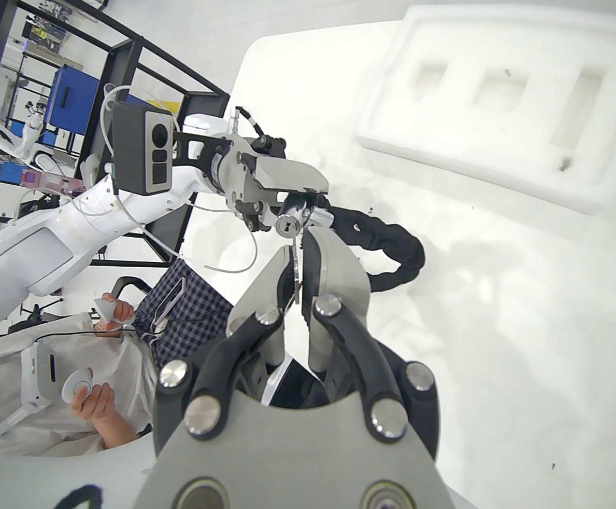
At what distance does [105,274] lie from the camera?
241.3 cm

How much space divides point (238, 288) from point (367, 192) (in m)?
0.339

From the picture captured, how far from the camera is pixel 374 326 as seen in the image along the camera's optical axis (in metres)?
0.376

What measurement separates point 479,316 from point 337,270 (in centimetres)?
29.7

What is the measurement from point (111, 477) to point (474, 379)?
1.427 ft

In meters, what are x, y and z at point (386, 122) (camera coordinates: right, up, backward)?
(0.110, 0.187, -0.345)

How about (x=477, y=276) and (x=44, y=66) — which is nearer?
(x=477, y=276)

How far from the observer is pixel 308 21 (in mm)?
1284

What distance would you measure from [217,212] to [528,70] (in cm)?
60.2

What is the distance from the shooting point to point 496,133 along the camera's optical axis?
10.81 inches

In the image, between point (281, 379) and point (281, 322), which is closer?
point (281, 322)

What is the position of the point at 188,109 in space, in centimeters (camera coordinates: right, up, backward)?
(-57.3, 68.6, -112.5)

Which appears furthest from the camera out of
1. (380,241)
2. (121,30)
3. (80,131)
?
(80,131)

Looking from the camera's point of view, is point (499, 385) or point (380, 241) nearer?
point (380, 241)

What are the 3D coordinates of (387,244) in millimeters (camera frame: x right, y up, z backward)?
(71, 9, -225)

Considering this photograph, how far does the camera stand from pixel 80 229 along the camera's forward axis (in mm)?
330

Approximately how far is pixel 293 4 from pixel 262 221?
1862mm

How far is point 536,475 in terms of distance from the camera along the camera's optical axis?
10.11 inches

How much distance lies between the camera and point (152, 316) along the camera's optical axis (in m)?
0.752

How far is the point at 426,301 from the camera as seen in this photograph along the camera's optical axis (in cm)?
33.9

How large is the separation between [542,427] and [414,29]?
20.99 inches

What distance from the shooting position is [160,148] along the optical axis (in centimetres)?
19.2

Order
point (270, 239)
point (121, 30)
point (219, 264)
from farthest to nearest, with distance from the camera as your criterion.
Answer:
1. point (121, 30)
2. point (219, 264)
3. point (270, 239)
